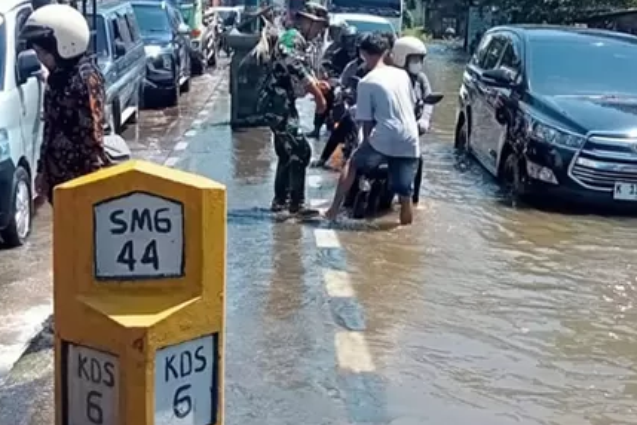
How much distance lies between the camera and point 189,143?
14.0 m

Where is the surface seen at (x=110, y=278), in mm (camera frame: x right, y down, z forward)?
(-564, 180, 3225)

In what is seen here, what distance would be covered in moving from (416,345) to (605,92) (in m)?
5.34

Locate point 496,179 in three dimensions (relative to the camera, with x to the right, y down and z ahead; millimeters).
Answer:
(1766, -332, 11585)

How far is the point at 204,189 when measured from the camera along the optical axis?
3.20 m

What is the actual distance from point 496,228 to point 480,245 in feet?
2.28

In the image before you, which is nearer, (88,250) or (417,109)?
(88,250)

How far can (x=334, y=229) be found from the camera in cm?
924

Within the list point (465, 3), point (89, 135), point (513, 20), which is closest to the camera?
point (89, 135)

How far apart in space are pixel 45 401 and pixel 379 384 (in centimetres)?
157

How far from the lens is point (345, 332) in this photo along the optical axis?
655 cm

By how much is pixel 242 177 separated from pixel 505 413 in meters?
6.54

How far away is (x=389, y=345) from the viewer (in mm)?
6358

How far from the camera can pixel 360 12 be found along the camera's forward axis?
104 ft

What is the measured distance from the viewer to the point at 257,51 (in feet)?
34.5

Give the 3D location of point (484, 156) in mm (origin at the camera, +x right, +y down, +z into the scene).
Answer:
(1741, -583, 12240)

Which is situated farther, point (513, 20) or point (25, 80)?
point (513, 20)

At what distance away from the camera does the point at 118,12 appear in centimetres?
1525

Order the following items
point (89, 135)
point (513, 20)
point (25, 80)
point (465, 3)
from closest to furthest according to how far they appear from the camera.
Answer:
point (89, 135), point (25, 80), point (513, 20), point (465, 3)

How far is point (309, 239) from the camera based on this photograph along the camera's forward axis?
8826 mm

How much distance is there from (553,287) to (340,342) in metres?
1.97

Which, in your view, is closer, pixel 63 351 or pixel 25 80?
pixel 63 351

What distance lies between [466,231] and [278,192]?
158 centimetres
